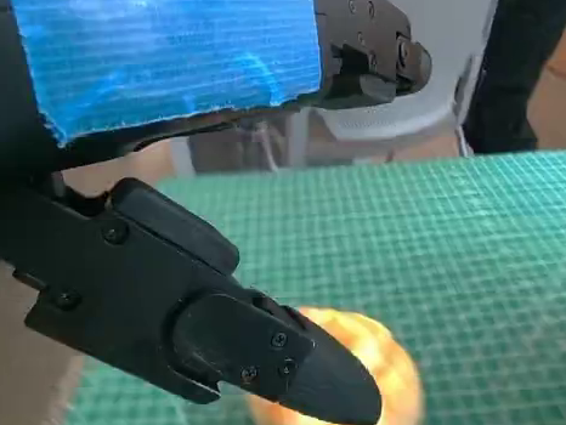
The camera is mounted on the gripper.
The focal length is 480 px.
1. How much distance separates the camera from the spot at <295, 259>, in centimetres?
32.5 centimetres.
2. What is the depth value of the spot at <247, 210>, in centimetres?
37.9 centimetres.
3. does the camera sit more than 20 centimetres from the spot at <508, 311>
Yep.
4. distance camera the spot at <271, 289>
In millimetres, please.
304 millimetres.
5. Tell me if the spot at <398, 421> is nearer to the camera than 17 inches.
Yep.
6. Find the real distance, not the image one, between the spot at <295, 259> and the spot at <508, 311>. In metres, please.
0.136 metres.
